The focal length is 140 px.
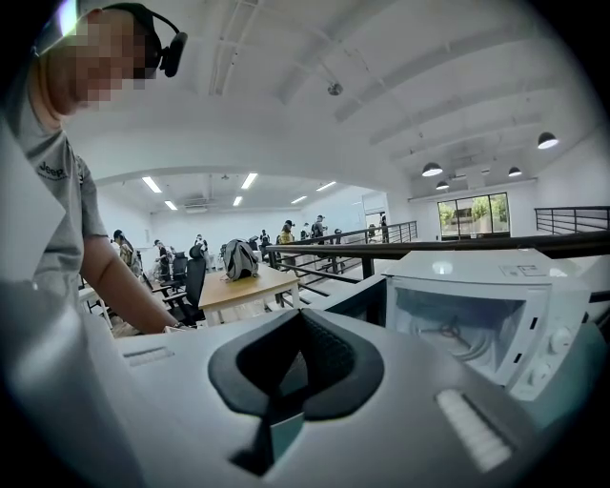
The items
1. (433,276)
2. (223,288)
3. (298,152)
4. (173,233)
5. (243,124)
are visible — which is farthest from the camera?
(173,233)

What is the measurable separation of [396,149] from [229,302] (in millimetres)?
5516

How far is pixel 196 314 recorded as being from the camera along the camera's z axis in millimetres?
1281

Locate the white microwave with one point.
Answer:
(477, 315)

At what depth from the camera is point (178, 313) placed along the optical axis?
1.250 metres

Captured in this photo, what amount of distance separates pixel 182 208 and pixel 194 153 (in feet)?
10.794

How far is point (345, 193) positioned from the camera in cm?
483.3

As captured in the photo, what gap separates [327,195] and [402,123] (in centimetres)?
320.8

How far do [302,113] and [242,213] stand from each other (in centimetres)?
344.1

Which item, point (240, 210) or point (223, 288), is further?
point (240, 210)

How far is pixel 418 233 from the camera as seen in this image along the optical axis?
16.507 feet

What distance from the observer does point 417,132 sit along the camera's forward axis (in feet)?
8.762

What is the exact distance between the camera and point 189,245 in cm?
391.8

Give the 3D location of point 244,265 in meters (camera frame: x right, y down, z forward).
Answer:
(-0.603, 0.267, 1.455)

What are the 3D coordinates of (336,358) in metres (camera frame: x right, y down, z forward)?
(0.019, 0.065, 0.065)

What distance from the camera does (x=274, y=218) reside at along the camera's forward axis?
194.68 inches

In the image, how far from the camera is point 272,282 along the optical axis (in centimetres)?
120.5

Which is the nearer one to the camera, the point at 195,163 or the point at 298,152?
the point at 195,163
